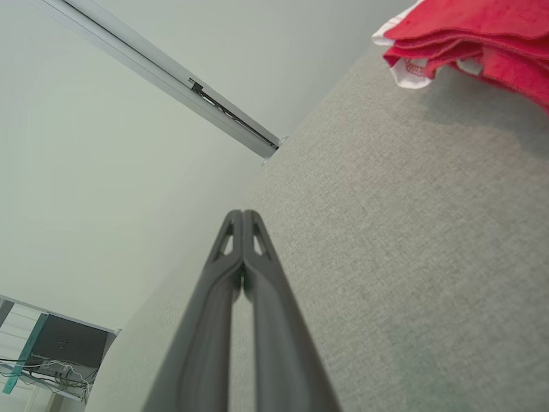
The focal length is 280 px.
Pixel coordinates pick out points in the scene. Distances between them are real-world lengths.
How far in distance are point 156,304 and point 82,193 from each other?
446 millimetres

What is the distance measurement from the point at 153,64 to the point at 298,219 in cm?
51.7

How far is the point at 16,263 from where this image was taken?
0.812 meters

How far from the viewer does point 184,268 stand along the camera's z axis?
0.454 m

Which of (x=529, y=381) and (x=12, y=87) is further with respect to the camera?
(x=12, y=87)

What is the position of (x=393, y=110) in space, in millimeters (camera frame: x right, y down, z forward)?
(99, -80, 244)

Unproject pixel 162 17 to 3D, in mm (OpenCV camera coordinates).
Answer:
(-219, -371, 520)

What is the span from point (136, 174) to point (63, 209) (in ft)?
0.830

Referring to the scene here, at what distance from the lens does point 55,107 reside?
57.9cm

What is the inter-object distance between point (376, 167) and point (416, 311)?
11.2 cm

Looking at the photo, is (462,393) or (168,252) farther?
(168,252)

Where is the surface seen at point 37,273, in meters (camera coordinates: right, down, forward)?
(-0.793, 0.228, 0.850)

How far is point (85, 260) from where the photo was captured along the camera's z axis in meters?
0.847

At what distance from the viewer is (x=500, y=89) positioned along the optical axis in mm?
180

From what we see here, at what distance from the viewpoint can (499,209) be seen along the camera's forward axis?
0.150 meters

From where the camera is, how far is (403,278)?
0.551 ft

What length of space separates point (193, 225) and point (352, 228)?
0.677 meters

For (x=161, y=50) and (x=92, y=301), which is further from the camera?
(x=92, y=301)

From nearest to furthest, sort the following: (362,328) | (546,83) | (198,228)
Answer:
(546,83), (362,328), (198,228)

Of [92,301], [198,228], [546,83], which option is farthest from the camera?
[92,301]

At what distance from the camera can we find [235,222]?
89 mm

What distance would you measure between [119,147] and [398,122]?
2.107ft

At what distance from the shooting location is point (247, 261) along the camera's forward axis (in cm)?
7.5
